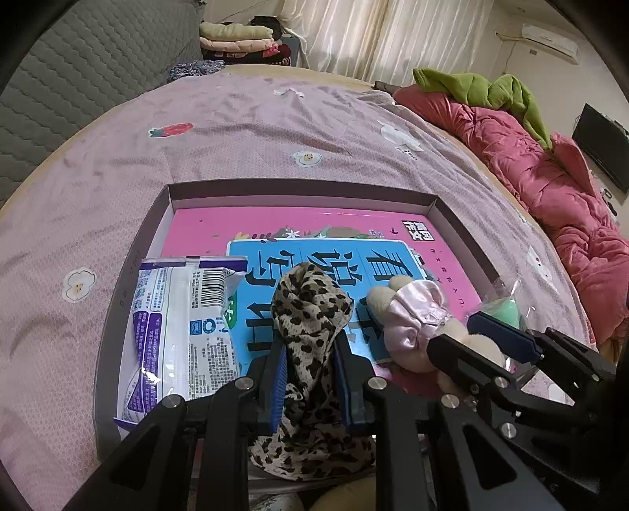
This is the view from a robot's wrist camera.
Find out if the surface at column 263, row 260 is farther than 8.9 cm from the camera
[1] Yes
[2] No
1
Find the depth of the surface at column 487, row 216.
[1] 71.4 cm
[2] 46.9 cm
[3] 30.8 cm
3
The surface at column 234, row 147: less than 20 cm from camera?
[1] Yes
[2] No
2
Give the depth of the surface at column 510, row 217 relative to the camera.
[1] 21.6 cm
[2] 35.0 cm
2
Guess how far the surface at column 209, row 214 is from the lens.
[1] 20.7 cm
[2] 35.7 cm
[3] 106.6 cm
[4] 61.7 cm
1
